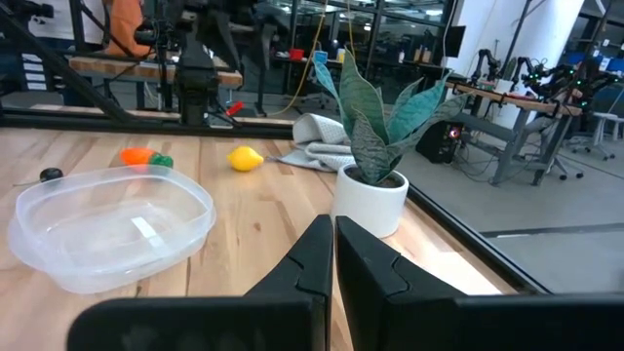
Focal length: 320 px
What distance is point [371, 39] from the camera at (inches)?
roughly 170.5 inches
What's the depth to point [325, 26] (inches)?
roughly 170.7 inches
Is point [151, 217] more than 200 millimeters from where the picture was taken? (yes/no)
yes
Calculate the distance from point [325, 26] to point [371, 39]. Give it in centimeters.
roughly 66.5 centimeters
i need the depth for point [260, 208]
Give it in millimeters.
roughly 461 millimeters
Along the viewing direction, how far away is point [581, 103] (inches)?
roughly 123.6 inches
